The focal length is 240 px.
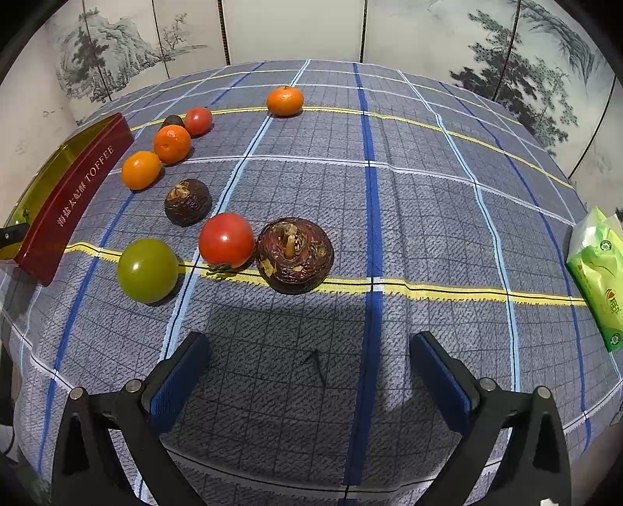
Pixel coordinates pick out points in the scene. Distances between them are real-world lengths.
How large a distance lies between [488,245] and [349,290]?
115 mm

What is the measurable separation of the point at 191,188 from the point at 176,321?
0.09 meters

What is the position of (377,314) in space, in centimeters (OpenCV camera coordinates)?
(3.5, 2.6, 11.8)

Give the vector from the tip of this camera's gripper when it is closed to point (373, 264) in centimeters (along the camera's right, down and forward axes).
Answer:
(3.5, -3.6, 0.3)

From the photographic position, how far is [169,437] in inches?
3.24

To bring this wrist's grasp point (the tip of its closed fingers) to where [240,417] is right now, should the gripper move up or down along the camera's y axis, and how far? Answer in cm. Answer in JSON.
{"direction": "down", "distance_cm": 3.6}

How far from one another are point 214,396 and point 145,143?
301mm

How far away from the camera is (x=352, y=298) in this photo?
0.12 metres

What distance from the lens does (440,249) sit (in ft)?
0.45

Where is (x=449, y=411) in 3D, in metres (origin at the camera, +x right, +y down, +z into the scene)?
(0.050, 0.053, 0.062)

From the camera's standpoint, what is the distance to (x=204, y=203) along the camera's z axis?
0.15 m

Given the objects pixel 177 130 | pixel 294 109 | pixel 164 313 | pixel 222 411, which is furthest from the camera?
pixel 294 109

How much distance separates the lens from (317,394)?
99mm

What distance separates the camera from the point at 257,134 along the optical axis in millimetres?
207

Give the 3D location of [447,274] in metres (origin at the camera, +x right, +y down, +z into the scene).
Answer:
(0.084, 0.007, 0.129)

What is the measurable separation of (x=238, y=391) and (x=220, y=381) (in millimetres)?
10

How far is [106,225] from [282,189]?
0.531ft

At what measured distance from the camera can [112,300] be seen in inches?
4.73

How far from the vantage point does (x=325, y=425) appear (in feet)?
0.30

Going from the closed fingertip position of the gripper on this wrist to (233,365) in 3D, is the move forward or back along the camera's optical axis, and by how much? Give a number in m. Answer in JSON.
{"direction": "back", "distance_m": 0.024}

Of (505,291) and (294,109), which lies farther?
(294,109)

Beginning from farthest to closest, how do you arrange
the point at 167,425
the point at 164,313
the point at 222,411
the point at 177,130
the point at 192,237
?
the point at 177,130
the point at 192,237
the point at 164,313
the point at 222,411
the point at 167,425

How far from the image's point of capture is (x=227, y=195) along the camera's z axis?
162mm

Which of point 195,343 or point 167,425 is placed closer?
point 167,425

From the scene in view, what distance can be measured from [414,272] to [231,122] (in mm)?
243

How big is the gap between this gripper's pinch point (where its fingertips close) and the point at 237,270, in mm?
53

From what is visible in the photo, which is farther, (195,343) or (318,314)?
(318,314)
